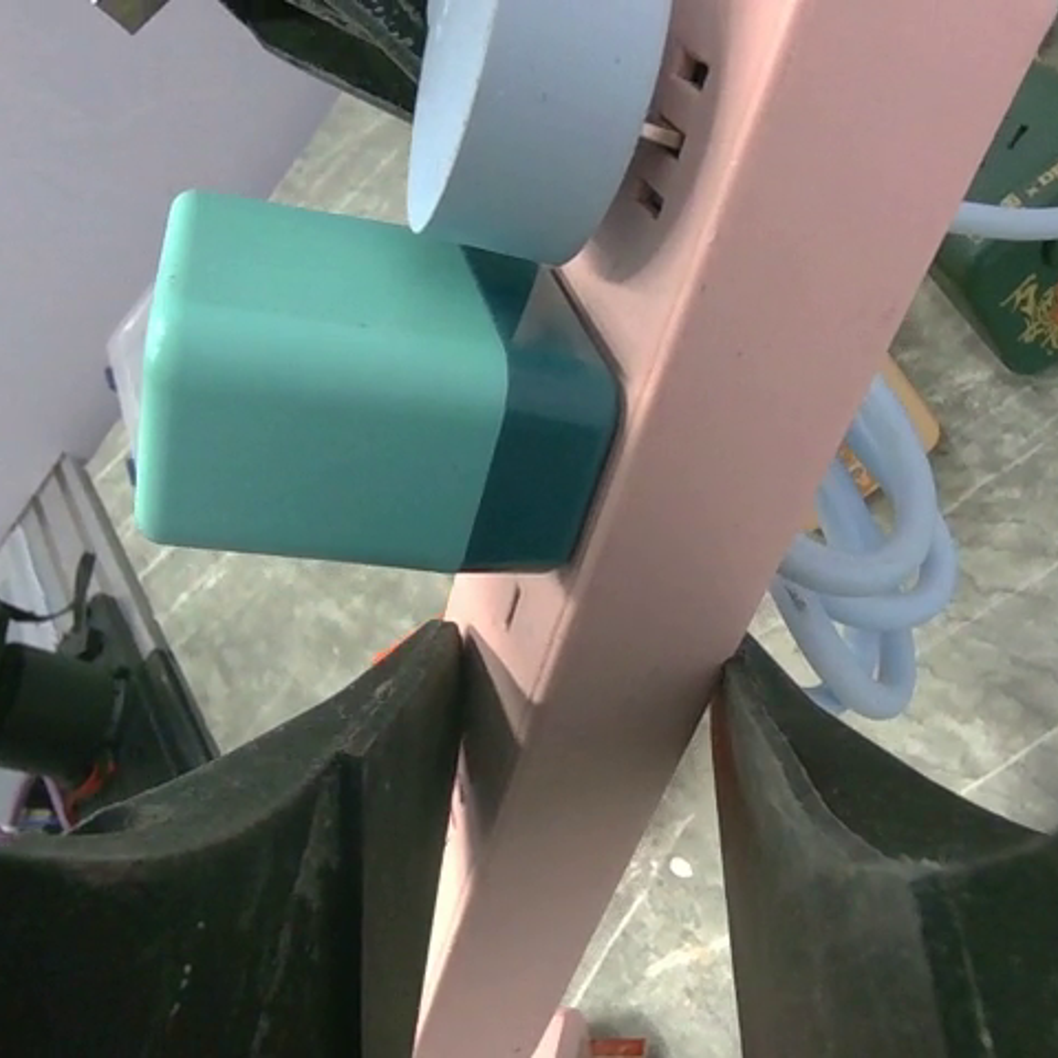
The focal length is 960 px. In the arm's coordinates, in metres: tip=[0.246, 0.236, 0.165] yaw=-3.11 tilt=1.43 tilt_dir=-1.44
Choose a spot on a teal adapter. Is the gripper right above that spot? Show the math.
Teal adapter: at (322, 386)
Where the gripper would land: (586, 644)
Error right in the image ≈ 0.021 m (as if seen from straight overhead; perspective puts the point's pixel left of the landing spot)
Error up in the image ≈ -0.004 m
Image right, in the arm's axes = (cos(yaw), sin(yaw)) = (cos(-3.11), sin(-3.11)) = (-1.000, -0.032)
Image up, in the arm's axes = (-sin(yaw), cos(yaw)) = (0.032, -1.000)
Move = error right × image right + error up × image up = 0.021 × (-1.000, -0.032) + (-0.004) × (0.032, -1.000) = (-0.021, 0.003) m
Target = tip + move = (0.246, 0.236) + (-0.021, 0.003) = (0.225, 0.239) m
Length of the move = √((-0.021)² + 0.003²) = 0.021 m
Lined up (within 0.02 m)? 0.021 ≥ 0.02, so no
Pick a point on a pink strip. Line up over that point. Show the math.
Pink strip: at (752, 419)
Where the gripper would land: (586, 644)
Error right in the image ≈ 0.048 m
Error up in the image ≈ 0.002 m
Image right, in the arm's axes = (cos(yaw), sin(yaw)) = (cos(-3.11), sin(-3.11)) = (-1.000, -0.032)
Image up, in the arm's axes = (-sin(yaw), cos(yaw)) = (0.032, -1.000)
Move = error right × image right + error up × image up = 0.048 × (-1.000, -0.032) + 0.002 × (0.032, -1.000) = (-0.048, -0.004) m
Target = tip + move = (0.246, 0.236) + (-0.048, -0.004) = (0.198, 0.232) m
Length of the move = √((-0.048)² + (-0.004)²) = 0.048 m
Lined up before moving (within 0.02 m)? 0.048 ≥ 0.02, so no
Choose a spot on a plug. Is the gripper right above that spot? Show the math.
Plug: at (521, 111)
Where the gripper would land: (586, 644)
Error right in the image ≈ 0.046 m (as if seen from straight overhead; perspective puts the point's pixel left of the landing spot)
Error up in the image ≈ 0.016 m
Image right, in the arm's axes = (cos(yaw), sin(yaw)) = (cos(-3.11), sin(-3.11)) = (-1.000, -0.032)
Image up, in the arm's axes = (-sin(yaw), cos(yaw)) = (0.032, -1.000)
Move = error right × image right + error up × image up = 0.046 × (-1.000, -0.032) + 0.016 × (0.032, -1.000) = (-0.045, -0.017) m
Target = tip + move = (0.246, 0.236) + (-0.045, -0.017) = (0.201, 0.219) m
Length of the move = √((-0.045)² + (-0.017)²) = 0.048 m
Lined up (within 0.02 m)? 0.048 ≥ 0.02, so no
